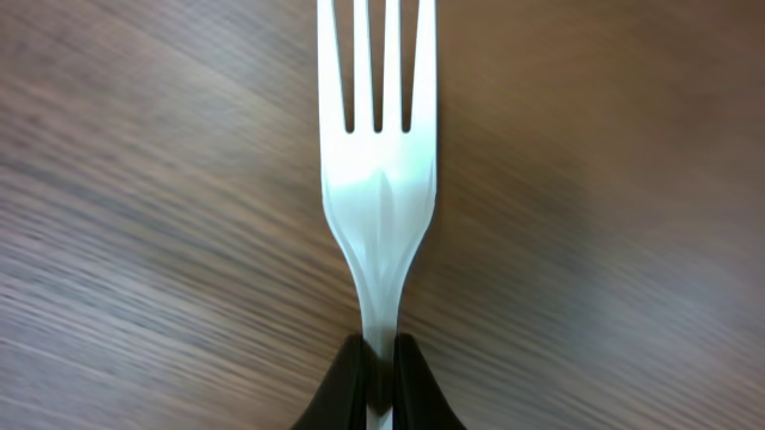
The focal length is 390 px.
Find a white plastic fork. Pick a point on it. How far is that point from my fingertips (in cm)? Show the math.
Where the fingertips would meet: pixel (379, 353), depth ~ 9.5 cm
White plastic fork: pixel (378, 165), depth ~ 9.9 cm
Ahead = object depth - fingertip depth = 9.9 - 9.5 = 0.4 cm
Right of the fingertips ~ 0.0 cm
Down from the fingertips ~ -4.7 cm
Distance = sqrt(ahead**2 + right**2 + down**2) = sqrt(0.4**2 + 0.0**2 + (-4.7)**2) = 4.7 cm
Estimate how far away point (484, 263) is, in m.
0.109
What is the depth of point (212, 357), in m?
0.107
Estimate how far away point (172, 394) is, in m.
0.108
